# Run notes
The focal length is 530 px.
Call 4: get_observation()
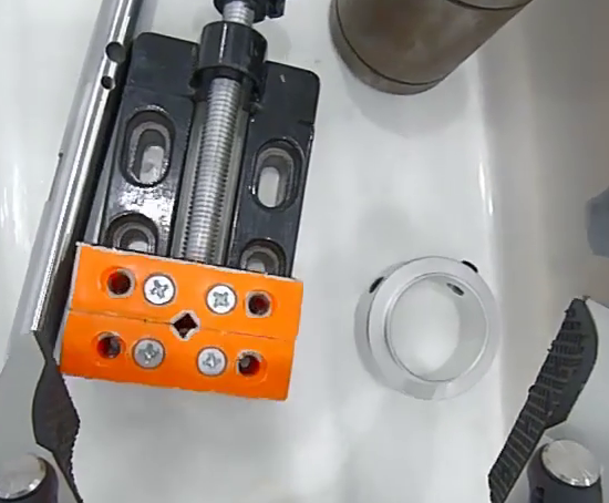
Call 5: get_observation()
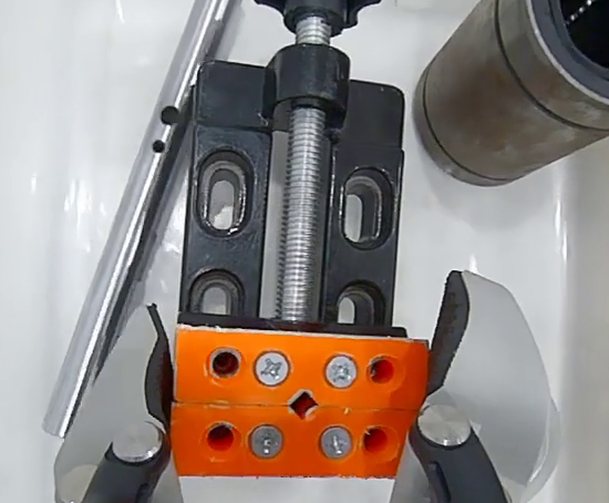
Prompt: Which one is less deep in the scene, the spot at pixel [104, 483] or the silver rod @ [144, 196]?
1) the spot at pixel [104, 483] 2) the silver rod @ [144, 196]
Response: 1)

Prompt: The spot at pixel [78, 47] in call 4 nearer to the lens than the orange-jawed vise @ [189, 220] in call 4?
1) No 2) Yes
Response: 1)

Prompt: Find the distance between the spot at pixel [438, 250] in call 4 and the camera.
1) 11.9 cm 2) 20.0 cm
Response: 2)

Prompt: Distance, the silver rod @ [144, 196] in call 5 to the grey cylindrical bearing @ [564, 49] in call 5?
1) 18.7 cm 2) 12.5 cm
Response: 2)

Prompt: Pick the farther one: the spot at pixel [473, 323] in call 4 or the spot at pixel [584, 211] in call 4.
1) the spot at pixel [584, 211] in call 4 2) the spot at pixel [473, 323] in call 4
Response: 2)

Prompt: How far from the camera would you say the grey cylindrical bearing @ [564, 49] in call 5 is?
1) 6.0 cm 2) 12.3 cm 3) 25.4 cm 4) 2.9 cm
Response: 2)

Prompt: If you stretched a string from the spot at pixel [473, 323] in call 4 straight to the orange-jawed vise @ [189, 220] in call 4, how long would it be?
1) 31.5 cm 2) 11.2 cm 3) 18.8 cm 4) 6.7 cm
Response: 2)

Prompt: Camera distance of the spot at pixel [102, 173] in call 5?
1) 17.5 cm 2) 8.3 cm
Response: 1)

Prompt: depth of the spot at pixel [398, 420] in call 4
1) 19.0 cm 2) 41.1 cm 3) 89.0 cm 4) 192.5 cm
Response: 1)

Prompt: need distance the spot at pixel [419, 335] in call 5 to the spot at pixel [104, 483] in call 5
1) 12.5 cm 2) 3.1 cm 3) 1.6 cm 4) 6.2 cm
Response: 1)

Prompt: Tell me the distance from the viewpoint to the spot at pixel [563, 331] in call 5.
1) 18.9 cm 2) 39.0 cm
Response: 1)

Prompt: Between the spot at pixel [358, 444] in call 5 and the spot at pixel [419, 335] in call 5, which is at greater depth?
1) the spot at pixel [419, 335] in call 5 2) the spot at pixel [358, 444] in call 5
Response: 1)

